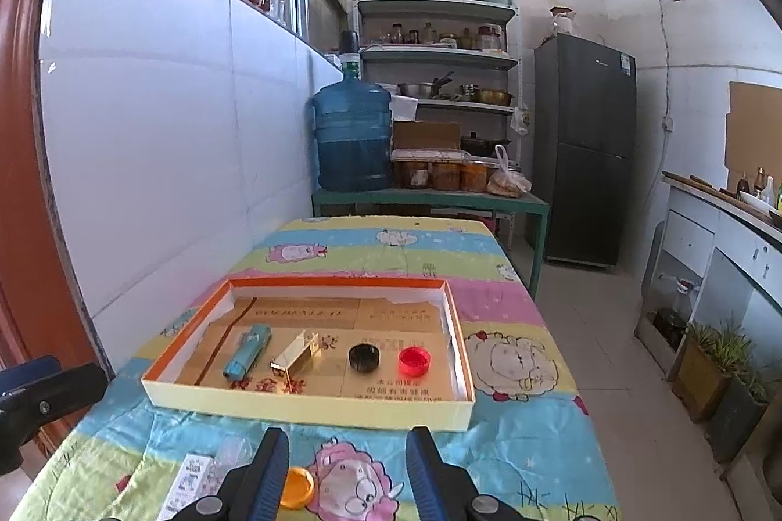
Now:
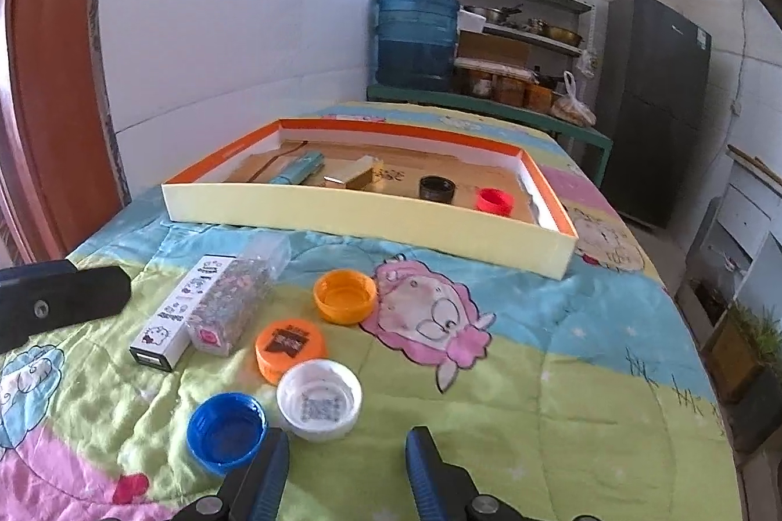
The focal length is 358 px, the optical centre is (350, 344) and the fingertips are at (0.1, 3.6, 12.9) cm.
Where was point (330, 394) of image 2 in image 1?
out of view
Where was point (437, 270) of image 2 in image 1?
[362, 448]
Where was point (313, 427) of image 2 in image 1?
out of view
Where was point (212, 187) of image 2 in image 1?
[183, 388]
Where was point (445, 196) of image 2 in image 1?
[370, 364]
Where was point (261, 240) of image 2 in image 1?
[228, 440]
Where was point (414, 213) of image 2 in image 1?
[339, 407]
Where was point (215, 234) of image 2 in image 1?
[193, 427]
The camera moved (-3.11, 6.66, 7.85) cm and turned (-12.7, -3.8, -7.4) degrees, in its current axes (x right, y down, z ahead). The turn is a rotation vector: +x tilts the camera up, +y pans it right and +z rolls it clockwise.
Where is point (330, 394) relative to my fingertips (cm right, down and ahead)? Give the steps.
Same point in image 1: out of view, so can't triangulate
Estimated depth ≈ 13.7 cm
Right of the camera = (x - centre x) × depth / focal length = (330 - 350) × 13.7 / 358 = -0.8 cm
Down from the camera = (y - centre y) × depth / focal length = (394 - 344) × 13.7 / 358 = 1.9 cm
From the fingertips = (right, down, depth) - fingertips = (-0.8, 1.9, 13.7) - (0.1, 3.6, 12.9) = (-0.9, -1.7, 0.8) cm
Between the fingers? maybe
